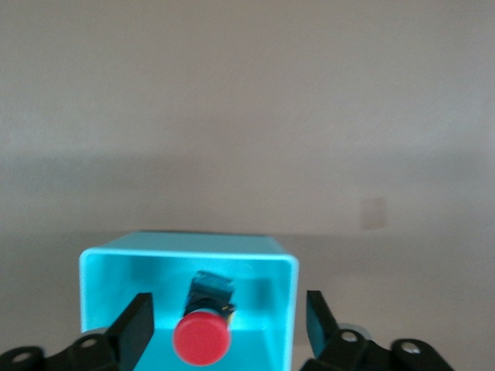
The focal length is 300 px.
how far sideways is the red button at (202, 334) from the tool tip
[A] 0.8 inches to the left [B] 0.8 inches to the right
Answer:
A
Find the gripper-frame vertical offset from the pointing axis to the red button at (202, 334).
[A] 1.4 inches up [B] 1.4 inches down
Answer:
B
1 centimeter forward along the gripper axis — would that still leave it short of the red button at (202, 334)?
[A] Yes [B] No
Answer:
A
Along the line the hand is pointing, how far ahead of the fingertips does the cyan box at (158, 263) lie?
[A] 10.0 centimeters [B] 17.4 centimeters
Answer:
A
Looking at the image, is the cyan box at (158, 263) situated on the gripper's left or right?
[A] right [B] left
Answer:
B
